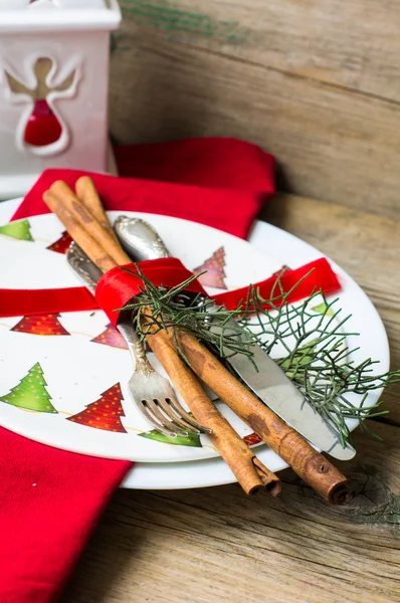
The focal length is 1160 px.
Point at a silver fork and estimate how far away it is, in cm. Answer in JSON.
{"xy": [143, 373], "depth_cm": 61.1}
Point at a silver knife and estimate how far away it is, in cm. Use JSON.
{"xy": [240, 363], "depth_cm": 60.6}
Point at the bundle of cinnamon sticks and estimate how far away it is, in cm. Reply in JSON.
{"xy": [203, 366], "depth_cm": 60.2}
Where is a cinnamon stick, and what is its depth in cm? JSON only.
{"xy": [261, 418], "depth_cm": 57.9}
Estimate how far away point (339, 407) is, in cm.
58.8
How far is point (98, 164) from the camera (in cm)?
81.7
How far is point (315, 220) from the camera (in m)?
0.846
